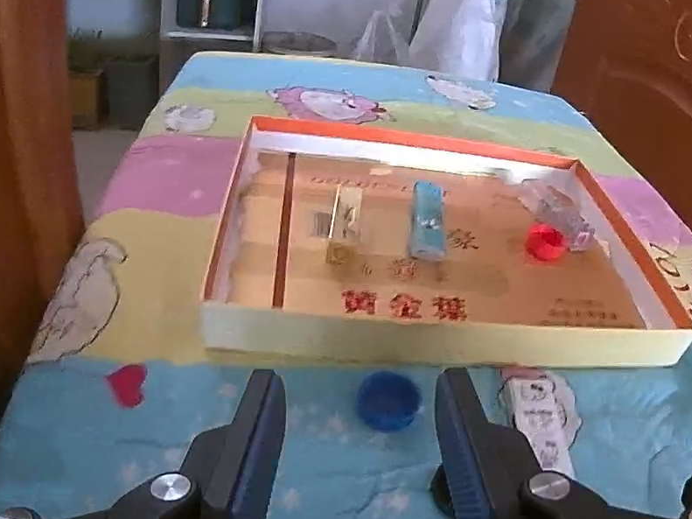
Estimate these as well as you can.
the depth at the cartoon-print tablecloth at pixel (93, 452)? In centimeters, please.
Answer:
approximately 20.5 cm
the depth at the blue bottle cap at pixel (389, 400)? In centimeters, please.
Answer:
approximately 25.7 cm
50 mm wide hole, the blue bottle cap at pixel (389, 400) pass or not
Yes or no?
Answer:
yes
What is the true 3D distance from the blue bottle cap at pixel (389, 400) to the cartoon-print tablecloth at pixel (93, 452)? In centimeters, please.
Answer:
approximately 14.3 cm
